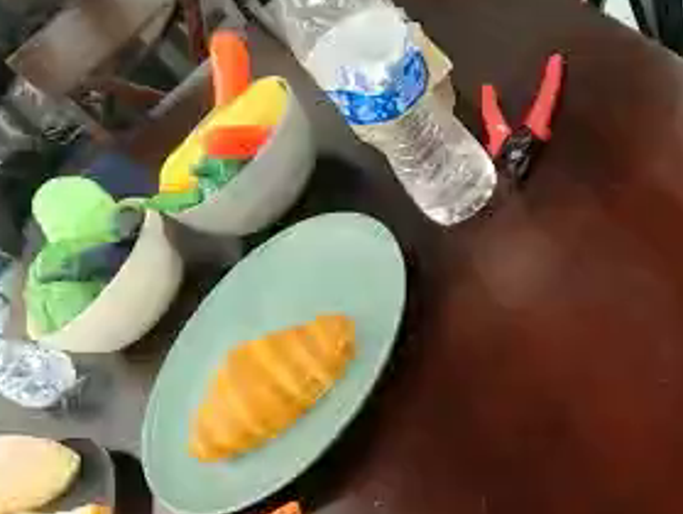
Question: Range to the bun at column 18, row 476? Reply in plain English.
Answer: The bun at column 18, row 476 appears at a camera distance of 54.7 cm.

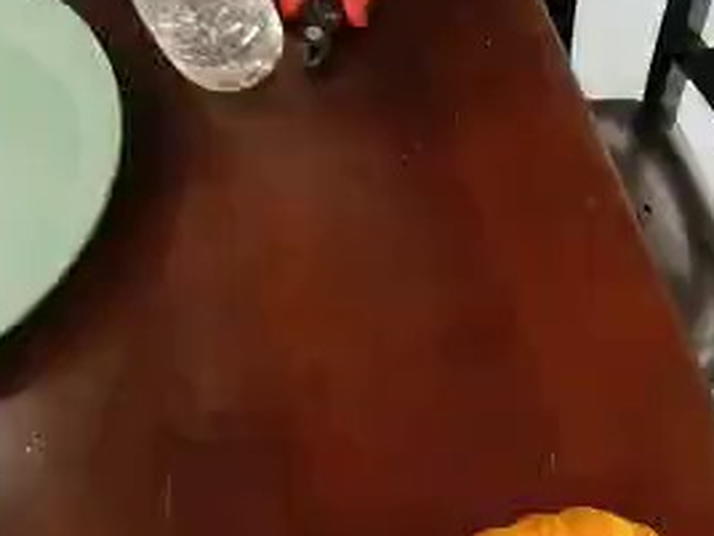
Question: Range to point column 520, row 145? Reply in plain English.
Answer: Point column 520, row 145 appears at a camera distance of 35.7 cm.

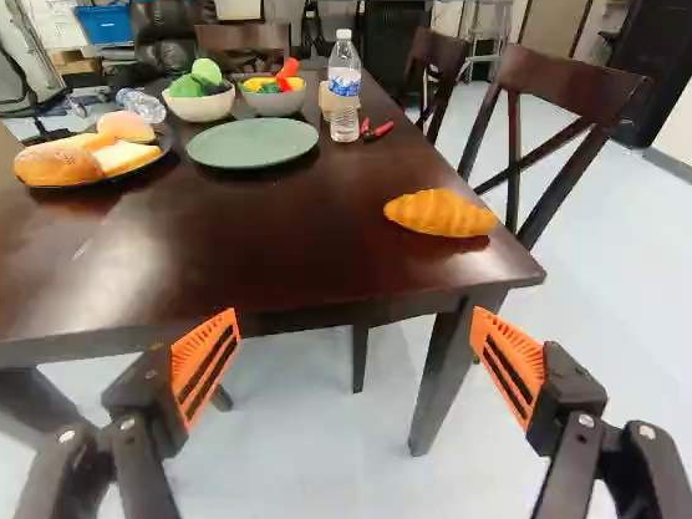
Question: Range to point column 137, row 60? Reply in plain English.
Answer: Point column 137, row 60 appears at a camera distance of 255.9 cm.

